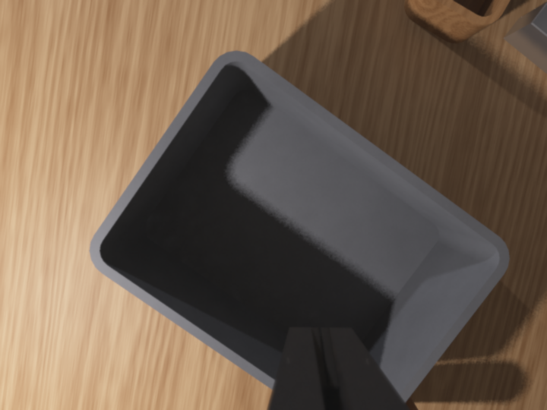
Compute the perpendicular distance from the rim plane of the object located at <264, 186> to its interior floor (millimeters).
95
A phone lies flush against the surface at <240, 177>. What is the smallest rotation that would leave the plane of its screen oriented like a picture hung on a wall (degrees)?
90
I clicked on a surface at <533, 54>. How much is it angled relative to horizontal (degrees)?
90
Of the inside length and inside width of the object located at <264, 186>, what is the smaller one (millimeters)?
144
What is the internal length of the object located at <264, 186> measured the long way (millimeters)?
201
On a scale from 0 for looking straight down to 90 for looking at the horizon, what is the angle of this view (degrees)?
5
